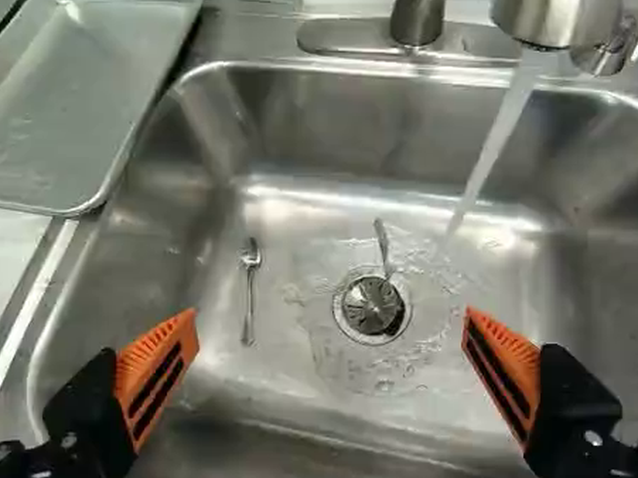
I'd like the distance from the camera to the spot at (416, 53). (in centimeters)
36.2 cm

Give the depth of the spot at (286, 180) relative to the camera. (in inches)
20.9 in

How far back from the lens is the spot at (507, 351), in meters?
0.137 m

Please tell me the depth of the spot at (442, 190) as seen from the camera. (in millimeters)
494 mm

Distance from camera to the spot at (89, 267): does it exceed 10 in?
yes

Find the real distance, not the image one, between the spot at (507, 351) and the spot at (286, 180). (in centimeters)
43.7 cm

